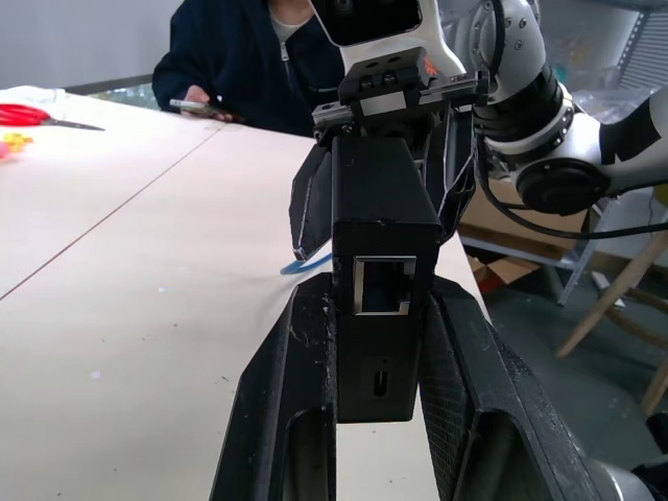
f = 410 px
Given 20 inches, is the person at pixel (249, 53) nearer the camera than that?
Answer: no
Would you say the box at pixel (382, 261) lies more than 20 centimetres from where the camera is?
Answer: no
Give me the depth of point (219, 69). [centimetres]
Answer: roughly 90.6 centimetres
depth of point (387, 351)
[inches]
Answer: roughly 3.5 inches
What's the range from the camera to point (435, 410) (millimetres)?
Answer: roughly 77 millimetres
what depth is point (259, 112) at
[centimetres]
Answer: roughly 92.8 centimetres
